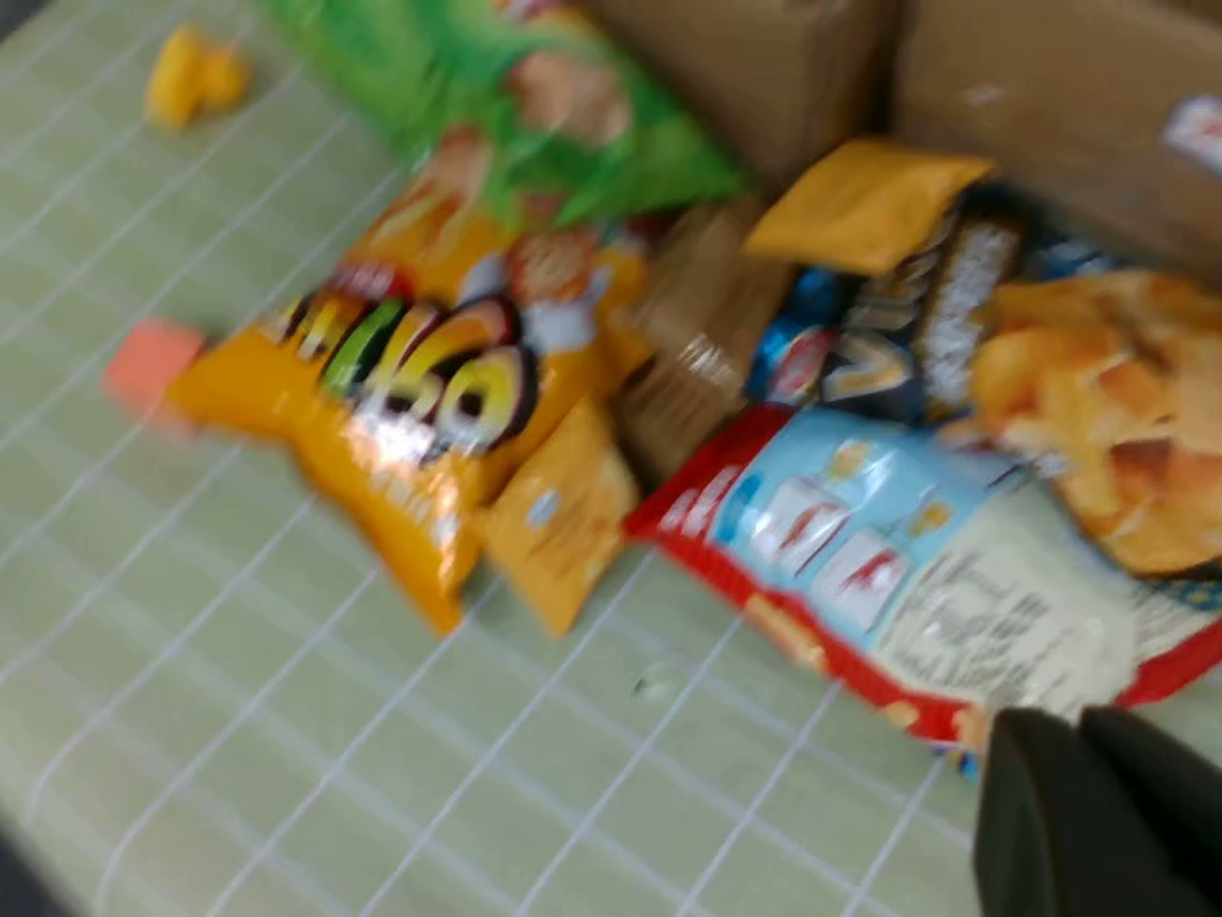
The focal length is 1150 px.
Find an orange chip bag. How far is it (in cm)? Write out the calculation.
Pixel: (409, 381)
Opposite edges: (325, 491), (541, 231)
Size in pixels = √((541 - 325)² + (491 - 231)²) = 338 px
Actual size ≈ 14.3 cm
Distance from the camera = focal length · actual size / size in pixels = 1150 · 14.3 / 338 = 48.7 cm
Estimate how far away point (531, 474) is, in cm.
47.4
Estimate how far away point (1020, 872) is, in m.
0.10
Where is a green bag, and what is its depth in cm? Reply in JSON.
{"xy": [510, 90], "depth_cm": 44.0}
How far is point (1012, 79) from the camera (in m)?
0.45
